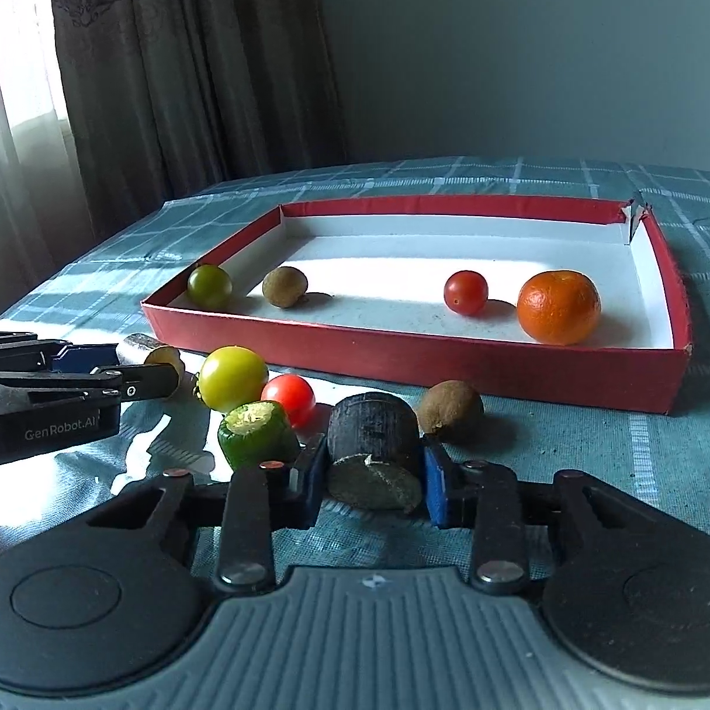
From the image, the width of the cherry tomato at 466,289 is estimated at 2.6 cm.
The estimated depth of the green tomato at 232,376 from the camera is 20.0 cm.
